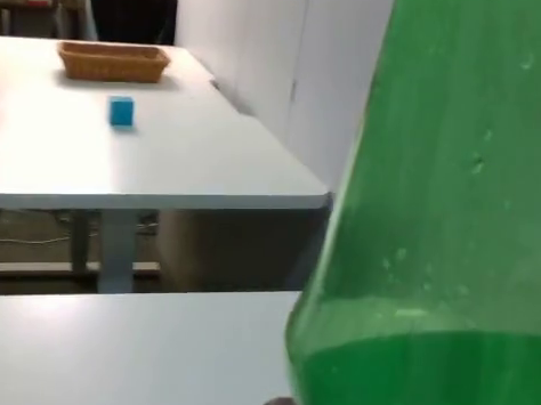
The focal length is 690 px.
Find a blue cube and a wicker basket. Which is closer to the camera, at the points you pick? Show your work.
Blue cube: at (120, 110), depth ≈ 152.5 cm
Wicker basket: at (113, 61), depth ≈ 191.0 cm
Compare the depths: 152.5 < 191.0
Closer to the camera: blue cube
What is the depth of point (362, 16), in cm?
110.1
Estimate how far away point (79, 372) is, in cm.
68.2
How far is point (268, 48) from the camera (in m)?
1.56
